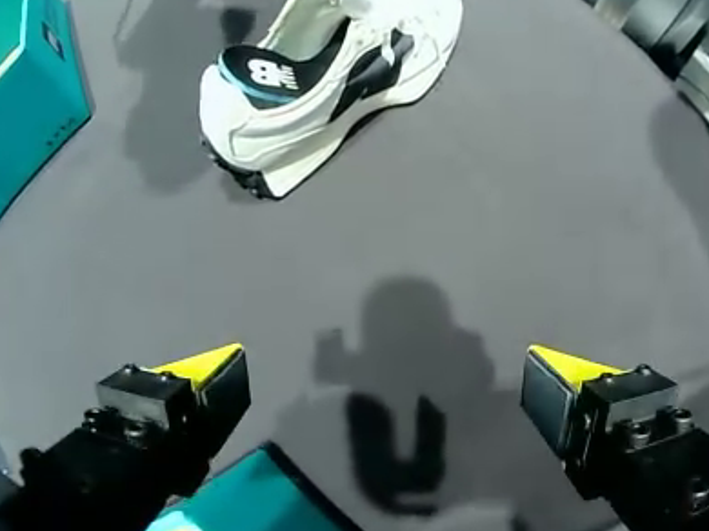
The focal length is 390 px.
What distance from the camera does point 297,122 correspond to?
258mm

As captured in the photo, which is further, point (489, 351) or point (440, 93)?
point (440, 93)

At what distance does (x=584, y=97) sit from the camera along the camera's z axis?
328 mm

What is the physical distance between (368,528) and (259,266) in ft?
0.78

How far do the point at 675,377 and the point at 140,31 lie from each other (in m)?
0.74

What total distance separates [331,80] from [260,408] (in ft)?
0.83

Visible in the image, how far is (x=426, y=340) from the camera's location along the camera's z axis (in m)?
0.29

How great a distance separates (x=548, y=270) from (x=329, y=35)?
271 millimetres

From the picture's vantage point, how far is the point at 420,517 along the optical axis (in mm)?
265

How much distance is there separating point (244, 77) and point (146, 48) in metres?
0.29

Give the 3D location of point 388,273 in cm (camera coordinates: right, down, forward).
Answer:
(2.7, 0.7, 30.7)

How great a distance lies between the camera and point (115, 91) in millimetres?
368

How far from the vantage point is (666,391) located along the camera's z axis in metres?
0.06

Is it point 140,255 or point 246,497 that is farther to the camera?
point 140,255

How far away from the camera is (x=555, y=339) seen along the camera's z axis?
28.6 centimetres

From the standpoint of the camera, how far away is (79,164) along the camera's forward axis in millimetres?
351

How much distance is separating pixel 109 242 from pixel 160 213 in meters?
0.07

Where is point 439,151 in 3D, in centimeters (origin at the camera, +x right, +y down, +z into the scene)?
(7.4, -10.0, 32.5)

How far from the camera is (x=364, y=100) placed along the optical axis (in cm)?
30.1

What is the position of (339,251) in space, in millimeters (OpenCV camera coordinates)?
(-13, -11, 313)
